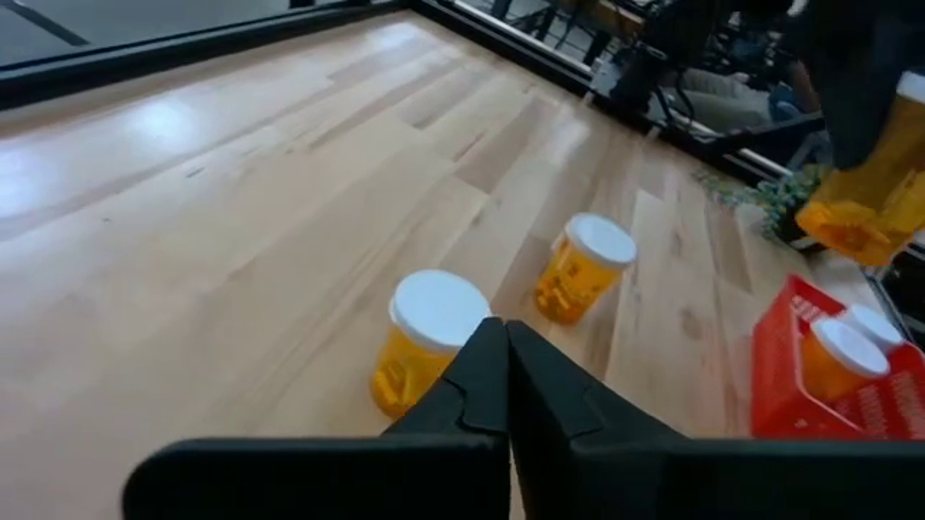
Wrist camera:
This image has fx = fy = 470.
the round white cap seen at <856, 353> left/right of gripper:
right
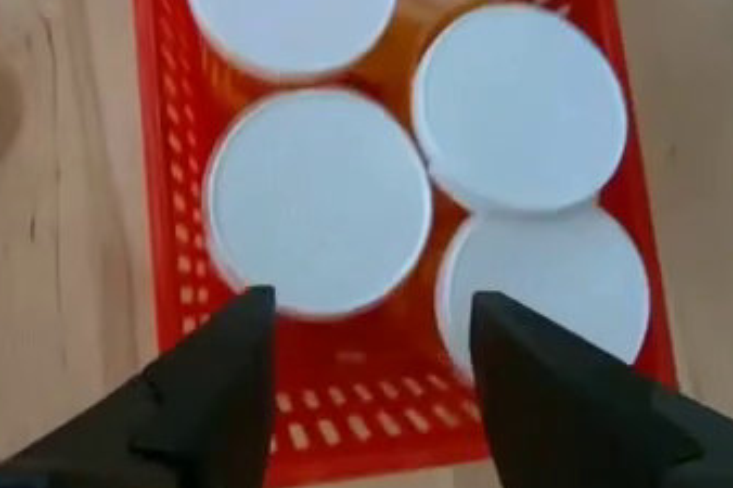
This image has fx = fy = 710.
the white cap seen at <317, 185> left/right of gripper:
left
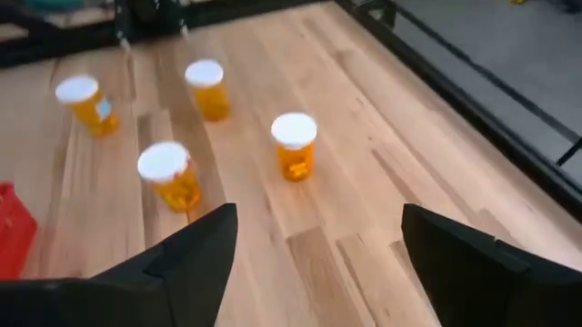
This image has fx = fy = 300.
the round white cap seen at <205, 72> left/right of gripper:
left
